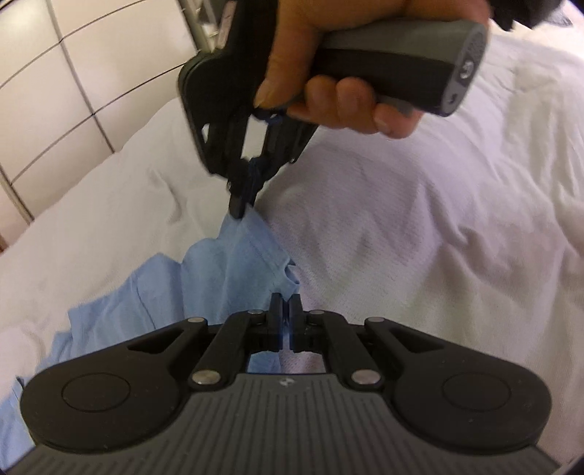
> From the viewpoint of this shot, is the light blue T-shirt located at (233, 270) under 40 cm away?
yes
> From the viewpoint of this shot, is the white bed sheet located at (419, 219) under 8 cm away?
no
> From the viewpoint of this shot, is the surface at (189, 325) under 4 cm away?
no
